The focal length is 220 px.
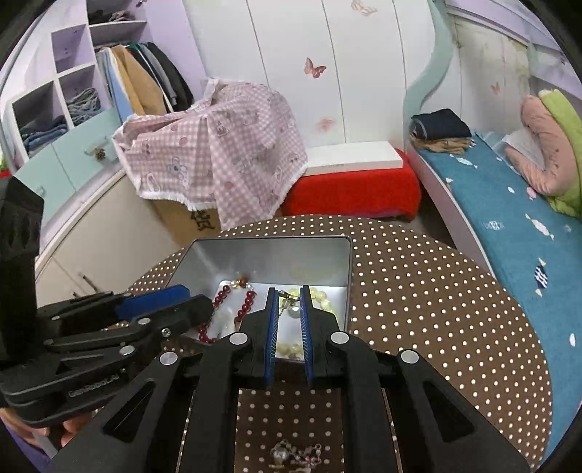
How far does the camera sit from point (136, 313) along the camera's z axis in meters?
0.127

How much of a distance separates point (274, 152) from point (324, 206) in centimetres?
41.2

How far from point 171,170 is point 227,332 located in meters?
0.705

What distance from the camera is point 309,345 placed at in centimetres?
7.9

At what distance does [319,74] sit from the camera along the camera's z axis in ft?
3.296

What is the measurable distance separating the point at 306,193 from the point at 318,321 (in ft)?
3.613

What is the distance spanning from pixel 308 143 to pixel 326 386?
1.430 metres

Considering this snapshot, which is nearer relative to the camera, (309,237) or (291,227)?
(309,237)

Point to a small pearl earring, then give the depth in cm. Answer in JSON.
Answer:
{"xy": [287, 302], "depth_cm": 20.5}

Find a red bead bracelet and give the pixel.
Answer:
(223, 294)

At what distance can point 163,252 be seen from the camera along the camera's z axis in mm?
940

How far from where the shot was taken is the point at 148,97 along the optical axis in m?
0.760

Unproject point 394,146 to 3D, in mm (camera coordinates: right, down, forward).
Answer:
(687, -615, 1229)

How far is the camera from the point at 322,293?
20.1cm

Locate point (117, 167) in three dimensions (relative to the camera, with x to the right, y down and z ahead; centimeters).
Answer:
(-75.3, -33.3, 75.4)

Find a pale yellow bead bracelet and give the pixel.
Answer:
(322, 295)

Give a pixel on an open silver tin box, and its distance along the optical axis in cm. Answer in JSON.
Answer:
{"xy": [269, 240], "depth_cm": 18.0}

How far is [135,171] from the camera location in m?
0.716

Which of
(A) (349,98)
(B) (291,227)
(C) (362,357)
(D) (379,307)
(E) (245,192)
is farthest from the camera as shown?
(A) (349,98)

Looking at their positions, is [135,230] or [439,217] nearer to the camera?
[135,230]

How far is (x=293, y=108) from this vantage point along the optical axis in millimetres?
1174
